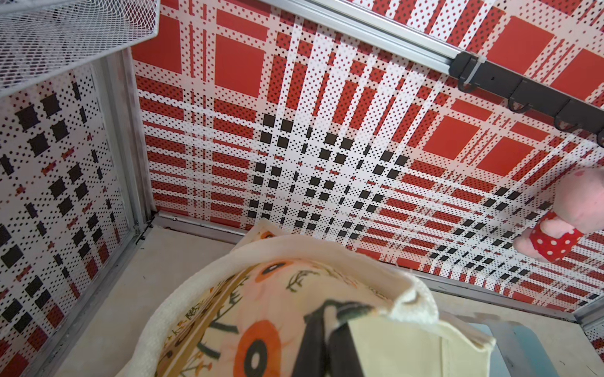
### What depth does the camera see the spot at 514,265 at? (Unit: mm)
I'd estimate 644 millimeters.

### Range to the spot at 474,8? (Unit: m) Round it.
The spot at 474,8 sits about 0.31 meters away.

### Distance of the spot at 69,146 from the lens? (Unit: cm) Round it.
I'd estimate 38 centimeters.

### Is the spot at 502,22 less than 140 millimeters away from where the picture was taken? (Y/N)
N

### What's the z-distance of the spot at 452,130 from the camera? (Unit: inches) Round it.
Approximately 17 inches.

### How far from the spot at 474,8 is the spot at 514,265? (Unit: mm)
Approximately 635 millimeters.

